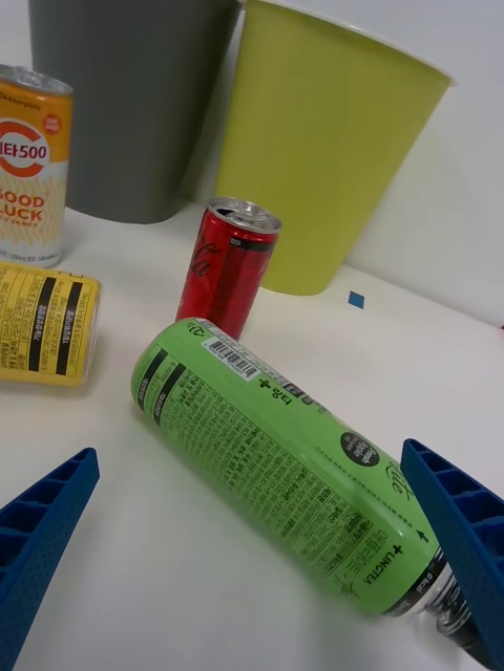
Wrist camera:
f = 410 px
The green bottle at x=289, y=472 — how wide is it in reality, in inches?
2.7 inches
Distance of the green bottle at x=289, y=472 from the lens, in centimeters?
18.0 centimeters
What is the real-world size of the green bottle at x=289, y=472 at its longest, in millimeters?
185 millimeters
